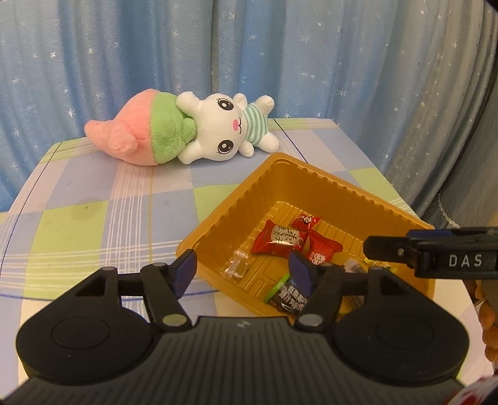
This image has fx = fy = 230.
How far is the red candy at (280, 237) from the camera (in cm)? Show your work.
True size ≈ 3.7 cm
Endpoints: (275, 255), (284, 227)
Size in the image = √((284 − 275)² + (255 − 227)²) = 29 px
Depth = focal length × true size / size in the image = 230 × 3.7 / 29 = 29.3 cm
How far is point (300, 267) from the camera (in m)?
0.115
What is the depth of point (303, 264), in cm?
11.4
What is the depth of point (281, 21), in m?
0.457
